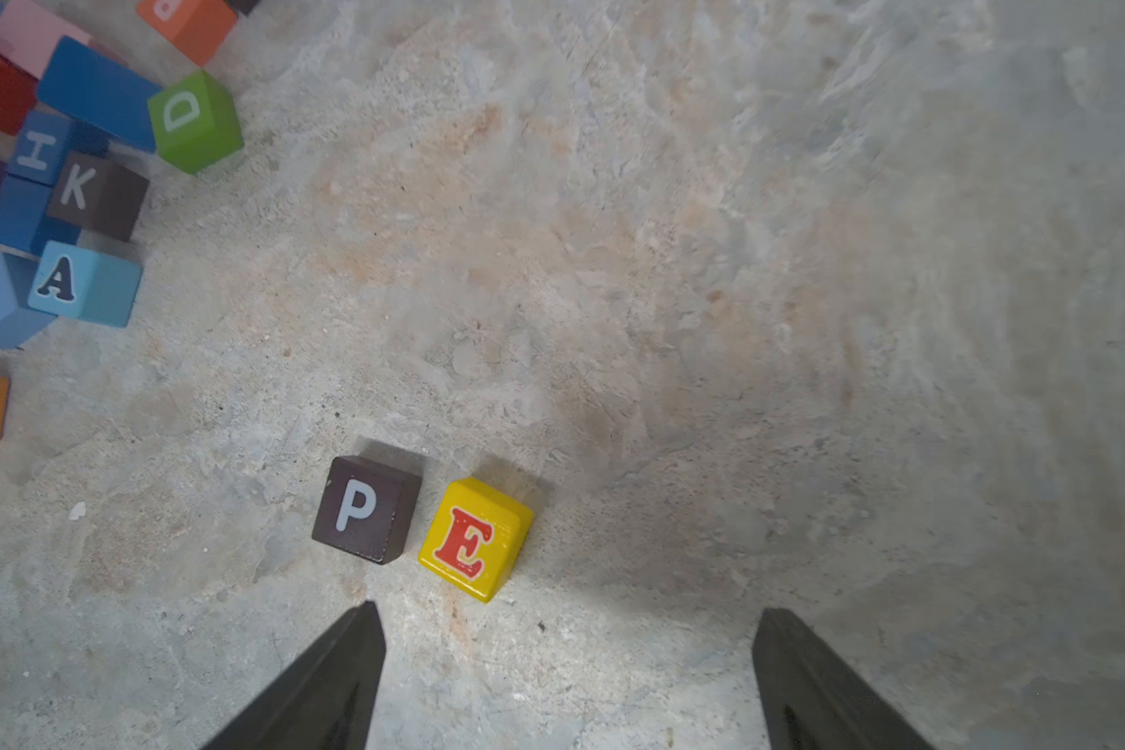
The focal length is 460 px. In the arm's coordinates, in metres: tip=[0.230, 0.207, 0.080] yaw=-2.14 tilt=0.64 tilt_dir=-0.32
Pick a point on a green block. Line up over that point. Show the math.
Green block: at (191, 110)
Going straight down, the gripper lands at: (606, 549)
Offset right in the image: about -0.185 m
Offset up in the image: about 0.172 m
Image right, in the arm's axes = (cos(yaw), sin(yaw)) = (cos(-2.14), sin(-2.14)) = (-0.539, -0.842)
Image up, in the arm's axes = (-sin(yaw), cos(yaw)) = (0.842, -0.539)
Move = offset right * image right + offset up * image up = -0.185 * (-0.539, -0.842) + 0.172 * (0.842, -0.539) = (0.245, 0.063) m
Target = tip + move = (0.230, 0.207) + (0.245, 0.063) = (0.475, 0.270) m
Length of the move = sqrt(0.245^2 + 0.063^2) = 0.253 m
Lined up to begin with (within 0.02 m)? 0.253 >= 0.02, so no
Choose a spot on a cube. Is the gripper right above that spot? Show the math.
Cube: at (87, 282)
Going straight down, the gripper lands at: (606, 549)
Offset right in the image: about -0.225 m
Offset up in the image: about 0.099 m
Image right, in the arm's axes = (cos(yaw), sin(yaw)) = (cos(-2.14), sin(-2.14)) = (-0.539, -0.842)
Image up, in the arm's axes = (-sin(yaw), cos(yaw)) = (0.842, -0.539)
Move = offset right * image right + offset up * image up = -0.225 * (-0.539, -0.842) + 0.099 * (0.842, -0.539) = (0.205, 0.136) m
Target = tip + move = (0.230, 0.207) + (0.205, 0.136) = (0.435, 0.343) m
Length of the move = sqrt(0.205^2 + 0.136^2) = 0.246 m
Lined up (within 0.02 m)? 0.246 >= 0.02, so no
